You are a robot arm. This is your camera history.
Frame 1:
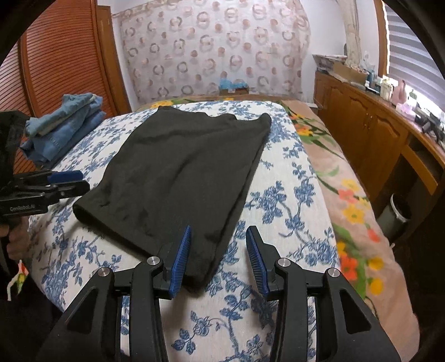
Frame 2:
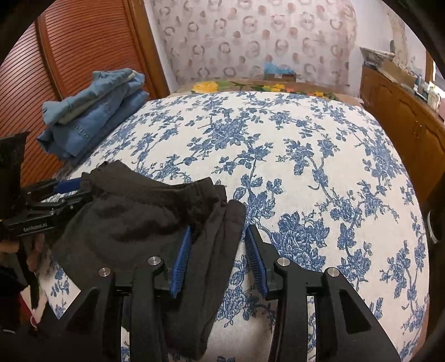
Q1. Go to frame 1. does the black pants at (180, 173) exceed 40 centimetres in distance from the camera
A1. No

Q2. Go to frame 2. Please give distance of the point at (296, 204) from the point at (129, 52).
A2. About 137.0 centimetres

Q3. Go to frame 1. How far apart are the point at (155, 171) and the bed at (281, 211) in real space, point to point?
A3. About 14.6 centimetres

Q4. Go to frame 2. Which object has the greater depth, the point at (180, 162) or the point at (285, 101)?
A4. The point at (285, 101)

